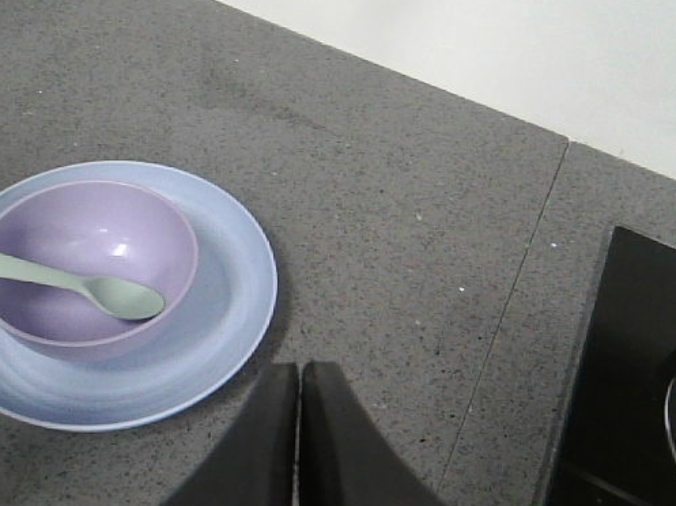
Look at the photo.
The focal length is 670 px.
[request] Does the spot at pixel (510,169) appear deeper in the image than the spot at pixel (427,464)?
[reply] Yes.
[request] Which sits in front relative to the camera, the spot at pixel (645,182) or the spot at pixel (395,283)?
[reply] The spot at pixel (395,283).
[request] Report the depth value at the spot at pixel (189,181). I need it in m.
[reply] Approx. 0.508 meters.
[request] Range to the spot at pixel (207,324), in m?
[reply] Approx. 0.451 meters.
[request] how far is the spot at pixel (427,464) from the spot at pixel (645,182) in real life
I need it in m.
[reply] Approx. 0.370 meters.
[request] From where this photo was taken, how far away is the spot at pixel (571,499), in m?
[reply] Approx. 0.412 meters.
